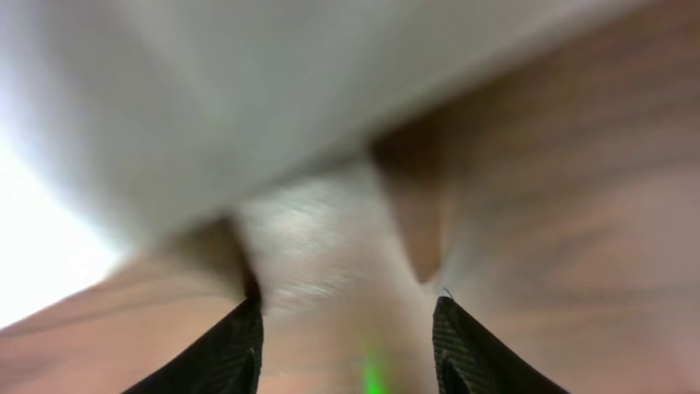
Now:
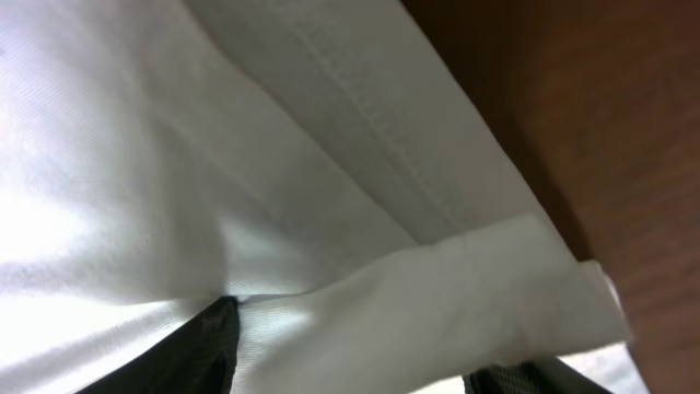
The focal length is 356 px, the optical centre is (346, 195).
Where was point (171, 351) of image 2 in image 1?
on the gripper
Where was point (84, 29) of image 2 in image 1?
out of view
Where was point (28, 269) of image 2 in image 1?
out of view
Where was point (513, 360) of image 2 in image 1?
on the gripper
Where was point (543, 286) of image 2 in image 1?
out of view
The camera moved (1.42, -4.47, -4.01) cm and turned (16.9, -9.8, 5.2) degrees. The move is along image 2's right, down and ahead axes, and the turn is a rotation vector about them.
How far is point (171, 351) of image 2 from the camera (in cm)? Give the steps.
Same point in image 1: it moves with the camera, so can't triangulate
Depth ~ 6.5 cm
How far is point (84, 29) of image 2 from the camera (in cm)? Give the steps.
Same point in image 1: out of view, so can't triangulate
Depth ~ 6.1 cm
